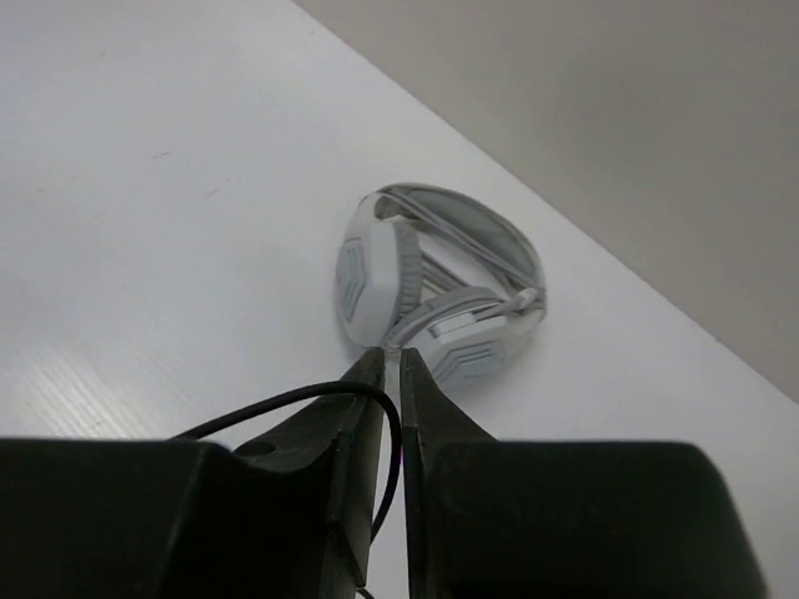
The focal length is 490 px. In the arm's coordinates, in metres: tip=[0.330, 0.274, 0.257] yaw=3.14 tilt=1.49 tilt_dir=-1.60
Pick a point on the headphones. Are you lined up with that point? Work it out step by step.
Headphones: at (467, 331)
Going straight down, the gripper lands at: (303, 517)
Offset right in the picture ≈ 0.091 m
Offset up in the picture ≈ 0.111 m
Picture right, in the arm's axes = (cos(yaw), sin(yaw)) = (cos(3.14), sin(3.14)) = (-1.000, 0.002)
Picture up, in the arm's axes = (-sin(yaw), cos(yaw)) = (-0.002, -1.000)
Move = offset right × picture right + offset up × picture up = 0.091 × (-1.000, 0.002) + 0.111 × (-0.002, -1.000) = (-0.091, -0.111) m
Goal = tip + move = (0.330, 0.274) + (-0.091, -0.111) = (0.239, 0.163) m
Distance to move = √((-0.091)² + (-0.111)²) = 0.144 m
Lined up (within 0.02 m)? 0.144 ≥ 0.02, so no
